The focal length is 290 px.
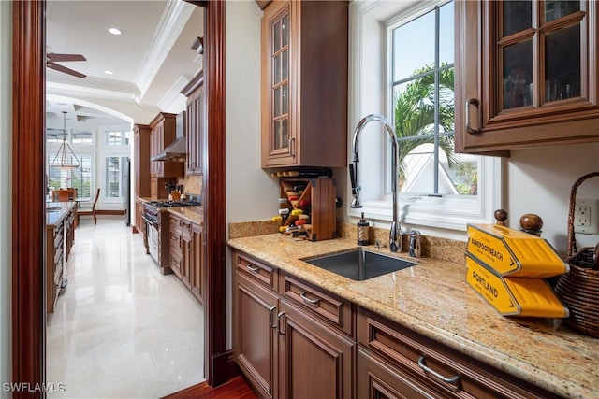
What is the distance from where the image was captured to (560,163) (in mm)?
1048

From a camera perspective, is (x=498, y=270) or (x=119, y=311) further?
(x=119, y=311)

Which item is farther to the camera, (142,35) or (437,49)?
(142,35)

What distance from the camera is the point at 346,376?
1.05m

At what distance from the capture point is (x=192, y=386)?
1.83m

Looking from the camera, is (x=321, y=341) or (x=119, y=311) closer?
(x=321, y=341)

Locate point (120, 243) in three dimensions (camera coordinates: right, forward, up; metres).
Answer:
(-3.69, 5.91, -0.91)

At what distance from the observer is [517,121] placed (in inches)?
34.8

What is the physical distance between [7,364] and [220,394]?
41.5 inches

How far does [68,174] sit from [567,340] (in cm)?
1150

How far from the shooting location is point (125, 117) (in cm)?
671

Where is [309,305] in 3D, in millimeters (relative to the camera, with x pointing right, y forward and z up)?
(42, 1237, -455)

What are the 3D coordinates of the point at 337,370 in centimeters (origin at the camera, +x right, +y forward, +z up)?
(14, 109, -65)

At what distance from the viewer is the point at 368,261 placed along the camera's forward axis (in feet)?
5.40

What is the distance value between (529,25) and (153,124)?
6.78 m

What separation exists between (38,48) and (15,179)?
64cm

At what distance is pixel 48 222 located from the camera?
2588mm

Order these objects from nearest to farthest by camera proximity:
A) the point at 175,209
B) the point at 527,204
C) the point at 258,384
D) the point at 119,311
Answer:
the point at 527,204, the point at 258,384, the point at 119,311, the point at 175,209

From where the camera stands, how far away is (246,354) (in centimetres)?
176

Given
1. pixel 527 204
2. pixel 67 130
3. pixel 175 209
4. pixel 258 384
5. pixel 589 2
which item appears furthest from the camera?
pixel 67 130

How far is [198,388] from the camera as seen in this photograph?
5.94ft

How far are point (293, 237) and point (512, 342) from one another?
1.37m

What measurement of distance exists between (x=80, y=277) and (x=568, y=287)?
16.0ft
